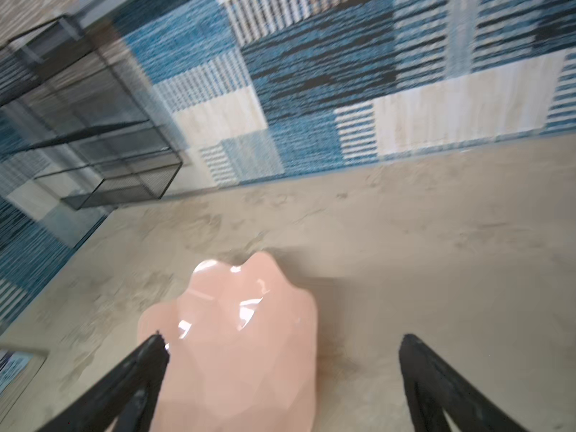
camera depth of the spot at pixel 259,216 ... 491 mm
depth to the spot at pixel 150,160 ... 625 mm
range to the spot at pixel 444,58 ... 375 mm
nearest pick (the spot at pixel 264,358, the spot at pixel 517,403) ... the spot at pixel 517,403
